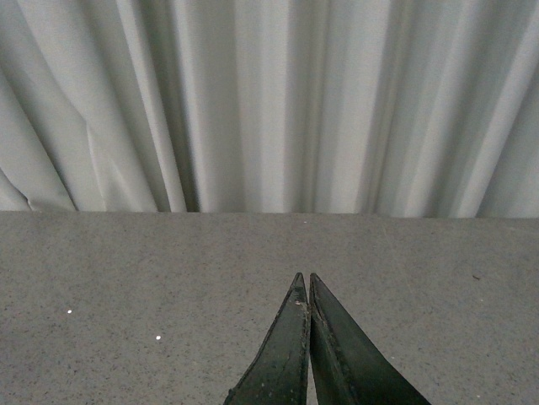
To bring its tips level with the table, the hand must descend 27.5 centimeters.
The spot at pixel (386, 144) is 11.6 centimeters above the table.
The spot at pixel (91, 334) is 0.0 centimeters above the table.
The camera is 34.8 centimeters above the table.
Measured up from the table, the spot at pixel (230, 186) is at 3.1 centimeters.
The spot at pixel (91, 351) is 0.0 centimeters above the table.
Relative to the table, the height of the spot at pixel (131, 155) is 11.6 centimeters.
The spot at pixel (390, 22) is 31.5 centimeters above the table.
